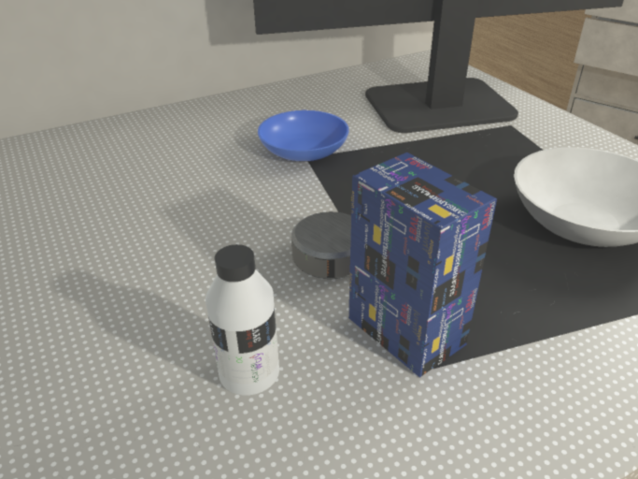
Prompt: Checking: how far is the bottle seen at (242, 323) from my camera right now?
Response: about 44.3 cm

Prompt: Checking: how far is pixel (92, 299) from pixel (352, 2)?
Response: about 54.7 cm

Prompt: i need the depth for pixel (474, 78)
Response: about 104.2 cm

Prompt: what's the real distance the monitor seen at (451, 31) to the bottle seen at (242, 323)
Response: about 62.2 cm

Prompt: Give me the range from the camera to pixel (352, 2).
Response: about 83.7 cm

